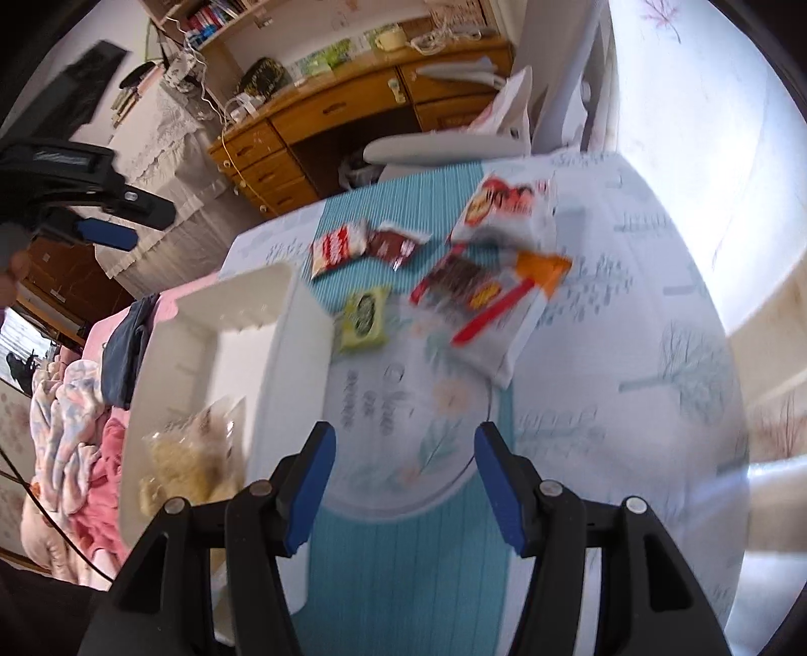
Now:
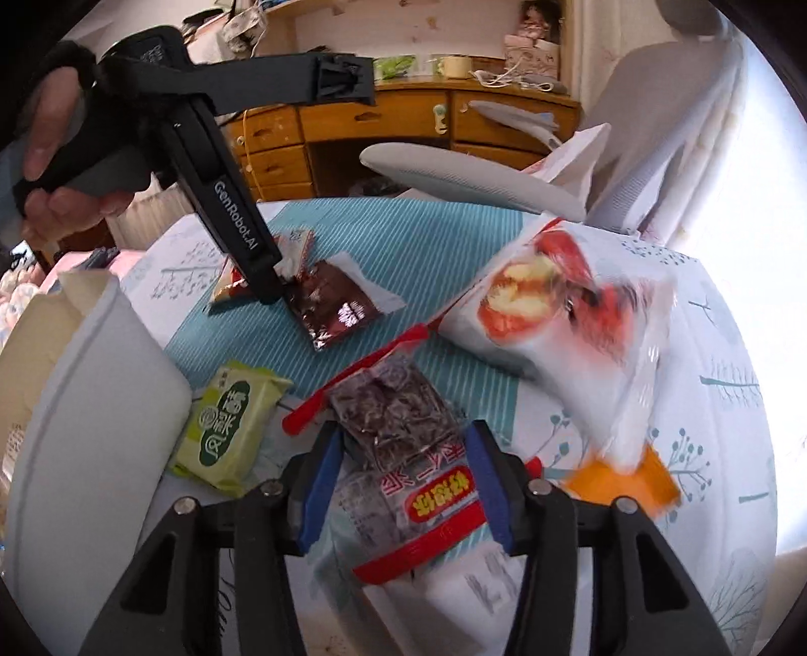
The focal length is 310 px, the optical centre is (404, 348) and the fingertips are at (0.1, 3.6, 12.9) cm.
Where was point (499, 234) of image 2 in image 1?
[470, 180]
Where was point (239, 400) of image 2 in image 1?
[369, 302]
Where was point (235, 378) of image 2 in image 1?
[361, 295]
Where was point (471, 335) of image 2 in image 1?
[464, 233]
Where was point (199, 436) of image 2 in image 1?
[353, 326]
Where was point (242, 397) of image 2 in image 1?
[370, 300]
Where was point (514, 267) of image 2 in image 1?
[475, 198]
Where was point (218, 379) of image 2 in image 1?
[351, 300]
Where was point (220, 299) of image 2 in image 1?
[319, 273]
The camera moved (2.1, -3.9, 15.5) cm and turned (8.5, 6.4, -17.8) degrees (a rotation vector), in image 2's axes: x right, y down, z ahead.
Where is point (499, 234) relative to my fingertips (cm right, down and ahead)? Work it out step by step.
In image 1: (470, 180)
Lens distortion: too large to triangulate
Depth by eye ≈ 22.0 cm
Right of the camera ≈ 7.3 cm
Down from the camera ≈ -8.8 cm
Offset = (right, down, depth) - fingertips = (7.3, -8.8, 22.0) - (0.1, 3.6, 12.9) = (7.2, -12.4, 9.1) cm
Between the fingers? no
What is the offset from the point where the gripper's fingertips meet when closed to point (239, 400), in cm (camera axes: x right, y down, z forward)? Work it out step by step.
In image 1: (369, 302)
Lens distortion: too large to triangulate
Depth by eye ≈ 12.8 cm
Right of the camera ≈ -7.7 cm
Down from the camera ≈ 2.5 cm
Offset = (right, down, depth) - fingertips = (-7.7, 2.5, 12.8) - (0.1, 3.6, 12.9) = (-7.8, -1.1, -0.1) cm
Between the fingers? no
